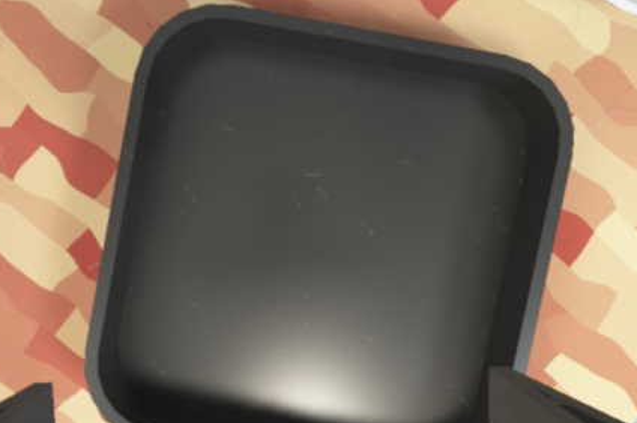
the tray at 325,248 distance along gripper axis (millimetres): 117
point 549,368 ahead of fingertips along the gripper's axis (millimetres): 114
point 290,305 z-depth (millimetres): 238
L/R offset from the gripper to the tray at 325,248 (millimetres; count right as positive): 24
Wrist-cam up/down from the tool axis toward the tray at 325,248: up
